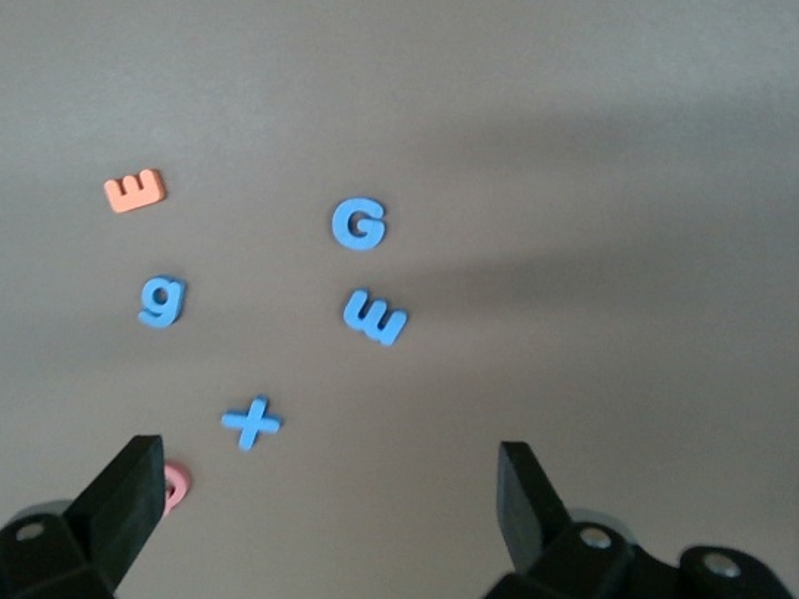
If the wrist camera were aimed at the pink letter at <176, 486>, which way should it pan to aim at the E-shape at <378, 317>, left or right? right
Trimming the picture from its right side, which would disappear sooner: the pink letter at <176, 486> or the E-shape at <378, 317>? the E-shape
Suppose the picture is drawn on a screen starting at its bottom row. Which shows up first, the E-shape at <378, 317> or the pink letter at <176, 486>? the pink letter
